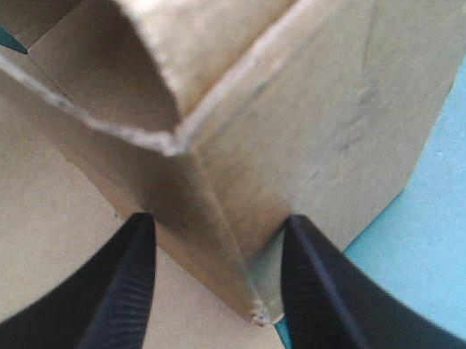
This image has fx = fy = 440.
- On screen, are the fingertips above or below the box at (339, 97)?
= below
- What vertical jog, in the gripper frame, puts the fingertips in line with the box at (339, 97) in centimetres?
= up: 4.7
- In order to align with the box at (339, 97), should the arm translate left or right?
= right
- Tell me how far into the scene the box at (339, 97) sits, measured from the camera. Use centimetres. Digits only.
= 9.3
